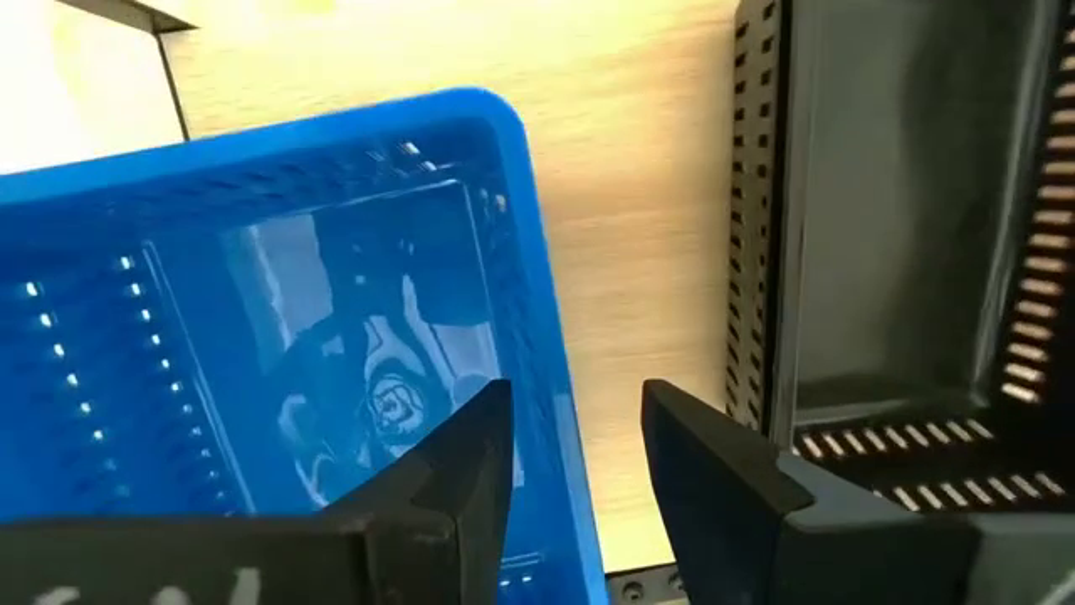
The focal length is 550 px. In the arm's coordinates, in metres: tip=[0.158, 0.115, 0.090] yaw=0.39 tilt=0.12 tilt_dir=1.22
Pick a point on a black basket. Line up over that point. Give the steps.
Black basket: at (901, 284)
Going straight down, the gripper lands at: (553, 312)
Offset right in the picture: about 0.116 m
Offset up in the picture: about 0.006 m
Picture right, in the arm's axes = (cos(yaw), sin(yaw)) = (cos(0.39), sin(0.39)) = (0.925, 0.380)
Picture up, in the arm's axes = (-sin(yaw), cos(yaw)) = (-0.380, 0.925)
Move = offset right * picture right + offset up * picture up = 0.116 * (0.925, 0.380) + 0.006 * (-0.380, 0.925) = (0.105, 0.050) m
New position = tip + move = (0.158, 0.115) + (0.105, 0.050) = (0.263, 0.165) m
Length of the move = sqrt(0.105^2 + 0.050^2) = 0.116 m
Already lined up (within 0.02 m)? 0.116 >= 0.02, so no
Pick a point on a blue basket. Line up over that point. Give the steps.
Blue basket: at (277, 279)
Going straight down, the gripper lands at: (553, 312)
Offset right in the picture: about -0.081 m
Offset up in the picture: about 0.011 m
Picture right, in the arm's axes = (cos(yaw), sin(yaw)) = (cos(0.39), sin(0.39)) = (0.925, 0.380)
Picture up, in the arm's axes = (-sin(yaw), cos(yaw)) = (-0.380, 0.925)
Move = offset right * picture right + offset up * picture up = -0.081 * (0.925, 0.380) + 0.011 * (-0.380, 0.925) = (-0.079, -0.021) m
New position = tip + move = (0.158, 0.115) + (-0.079, -0.021) = (0.079, 0.094) m
Length of the move = sqrt((-0.079)^2 + (-0.021)^2) = 0.082 m
Already lined up (within 0.02 m)? 0.082 >= 0.02, so no
